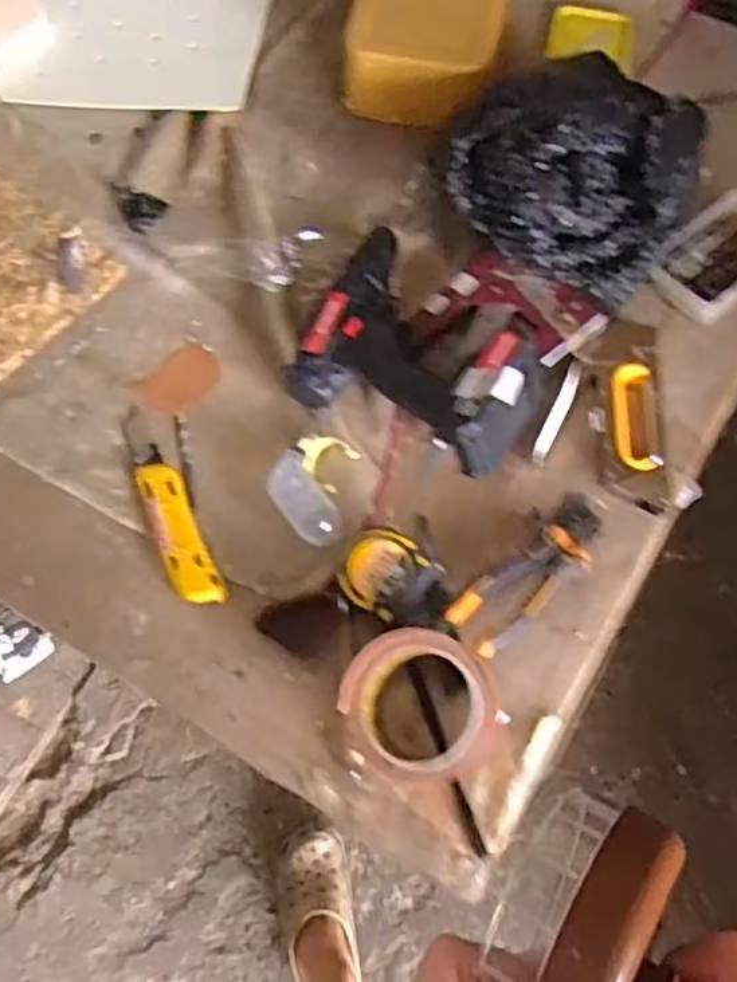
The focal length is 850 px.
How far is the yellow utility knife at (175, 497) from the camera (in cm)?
69.7
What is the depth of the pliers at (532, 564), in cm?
67.4
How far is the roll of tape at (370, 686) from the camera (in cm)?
61.2
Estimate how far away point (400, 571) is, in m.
0.641
